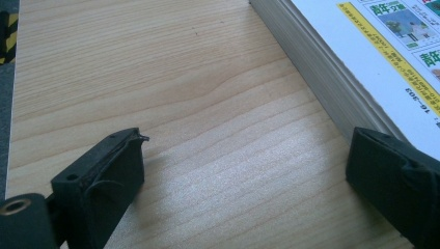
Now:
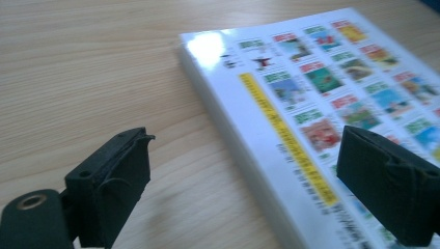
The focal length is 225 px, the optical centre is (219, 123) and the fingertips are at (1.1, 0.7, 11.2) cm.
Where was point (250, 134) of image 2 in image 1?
[366, 74]
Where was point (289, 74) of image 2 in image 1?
[403, 4]
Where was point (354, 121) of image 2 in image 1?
out of view
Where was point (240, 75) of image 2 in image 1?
[339, 4]
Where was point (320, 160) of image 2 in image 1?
out of view
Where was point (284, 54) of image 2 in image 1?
out of view
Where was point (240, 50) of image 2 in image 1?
out of view
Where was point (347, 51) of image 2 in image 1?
out of view
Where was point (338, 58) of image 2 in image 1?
out of view
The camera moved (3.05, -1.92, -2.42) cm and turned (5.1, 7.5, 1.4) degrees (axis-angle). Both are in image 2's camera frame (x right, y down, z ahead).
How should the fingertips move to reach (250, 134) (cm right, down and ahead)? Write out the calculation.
Same point in image 1: (366, 74)
Lens distortion: small
Without the rotation = (366, 74) rotated by (-5.1, -7.5, -1.4) degrees = (324, 94)
Parallax in x = 324 − 250 = 74 px
Pixels from centre = 324 − 219 = 105 px
Depth = (focal length × move right − pixels from centre × move ahead) ÷ parallax = (225 × 3.05 − 105 × (-2.42)) ÷ 74 = (686.25 − (-254.1)) ÷ 74 = 940.35 ÷ 74 = 12.7 cm
Right of the camera = (x − centre x) × depth ÷ focal length = (250 − 219) × 12.7 ÷ 225 = 1.7 cm
Down from the camera = (y − centre y) × depth ÷ focal length = (134 − 123) × 12.7 ÷ 225 = 0.6 cm
Offset = (right, down, depth) − fingertips = (1.7, 0.6, 12.7) − (1.1, 0.7, 11.2) = (0.6, -0.1, 1.5) cm
Is that point where the fingertips would close? maybe
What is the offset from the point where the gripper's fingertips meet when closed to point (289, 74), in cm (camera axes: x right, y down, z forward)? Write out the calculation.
Same point in image 1: (403, 4)
Lens distortion: small
Without the rotation = (403, 4) rotated by (-5.1, -7.5, -1.4) degrees = (350, 34)
Parallax in x = 350 − 289 = 61 px
Pixels from centre = 350 − 219 = 131 px
Depth = (focal length × move right − pixels from centre × move ahead) ÷ parallax = (225 × 3.05 − 131 × (-2.42)) ÷ 61 = (686.25 − (-317.02)) ÷ 61 = 1003.27 ÷ 61 = 16.4 cm
Right of the camera = (x − centre x) × depth ÷ focal length = (289 − 219) × 16.4 ÷ 225 = 5.1 cm
Down from the camera = (y − centre y) × depth ÷ focal length = (74 − 123) × 16.4 ÷ 225 = -3.6 cm
Offset = (right, down, depth) − fingertips = (5.1, -3.6, 16.4) − (1.1, 0.7, 11.2) = (4.0, -4.3, 5.2) cm
Is that point where the fingertips would close? no
